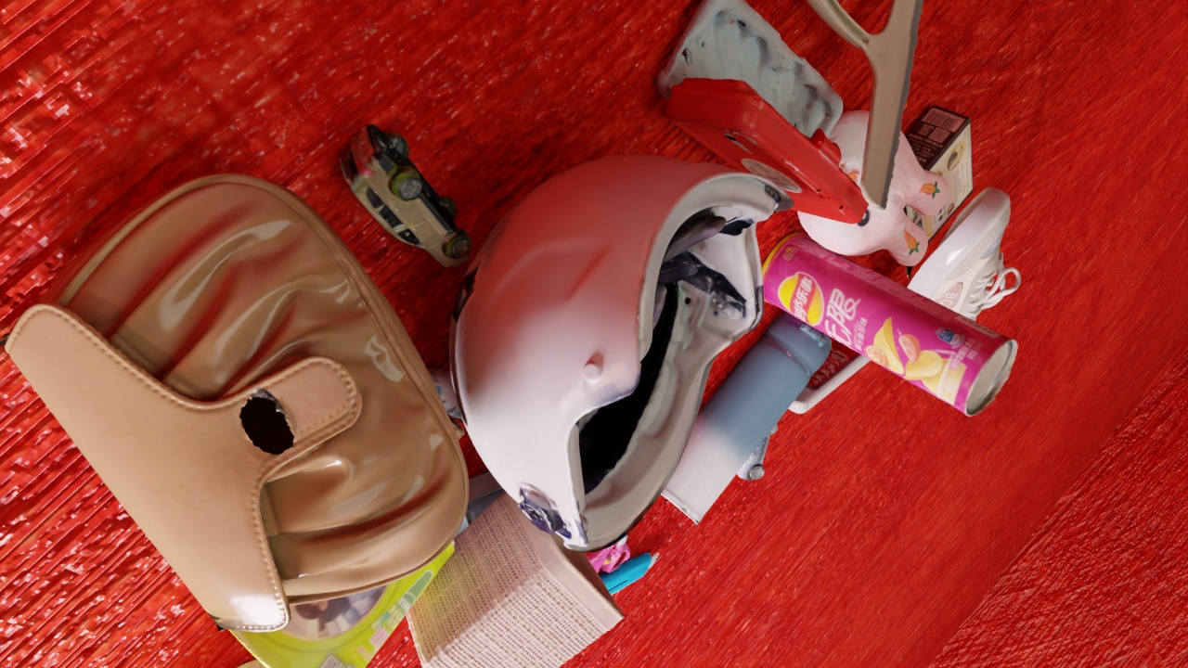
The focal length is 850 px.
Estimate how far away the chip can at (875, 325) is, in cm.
72.4
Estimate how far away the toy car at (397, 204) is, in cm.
45.9
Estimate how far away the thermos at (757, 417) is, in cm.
80.4
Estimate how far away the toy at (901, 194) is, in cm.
73.9
